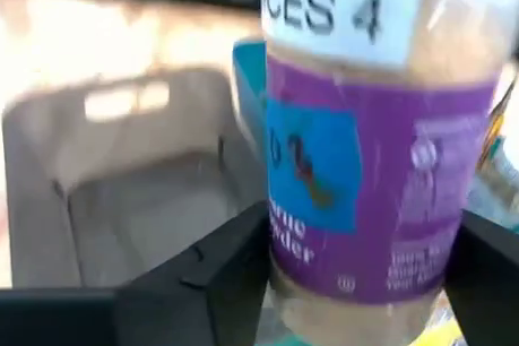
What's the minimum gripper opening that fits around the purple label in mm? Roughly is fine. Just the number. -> 41
